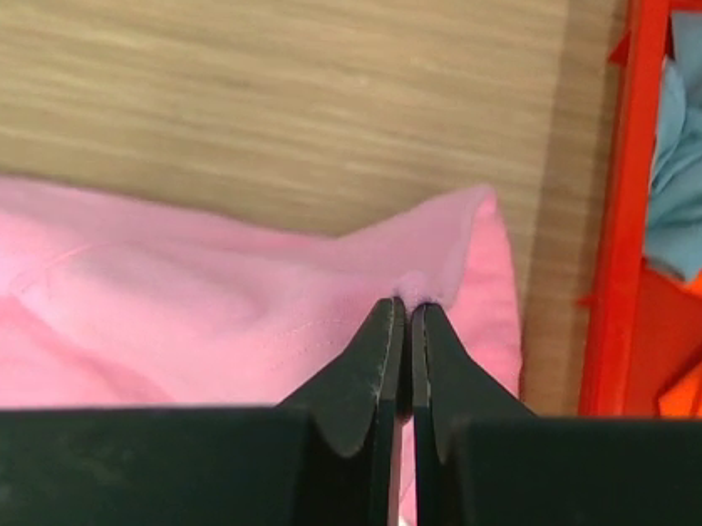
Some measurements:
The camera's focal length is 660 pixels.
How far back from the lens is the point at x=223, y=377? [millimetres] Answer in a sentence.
It's 314mm away.
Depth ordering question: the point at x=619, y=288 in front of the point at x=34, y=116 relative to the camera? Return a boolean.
True
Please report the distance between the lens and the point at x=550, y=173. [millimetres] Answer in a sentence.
I'd estimate 362mm.
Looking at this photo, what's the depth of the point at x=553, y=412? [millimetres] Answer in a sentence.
It's about 341mm away.
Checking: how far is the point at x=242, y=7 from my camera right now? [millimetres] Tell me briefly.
Estimated at 379mm.
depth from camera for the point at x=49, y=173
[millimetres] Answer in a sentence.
The camera is 364mm from the point at x=49, y=173.
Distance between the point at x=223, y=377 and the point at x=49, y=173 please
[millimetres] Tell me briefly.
Best guess: 151mm.
